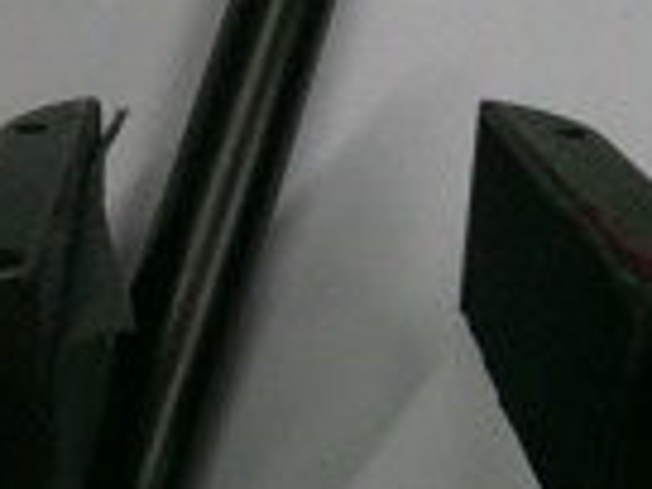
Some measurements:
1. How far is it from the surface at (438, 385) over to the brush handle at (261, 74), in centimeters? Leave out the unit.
4.2
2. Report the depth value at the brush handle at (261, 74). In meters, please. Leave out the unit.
0.099
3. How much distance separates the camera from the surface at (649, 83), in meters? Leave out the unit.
0.138
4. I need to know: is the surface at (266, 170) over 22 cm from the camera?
nope
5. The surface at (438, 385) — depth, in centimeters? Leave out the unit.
11.9
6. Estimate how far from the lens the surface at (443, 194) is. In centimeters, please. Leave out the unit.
12.5
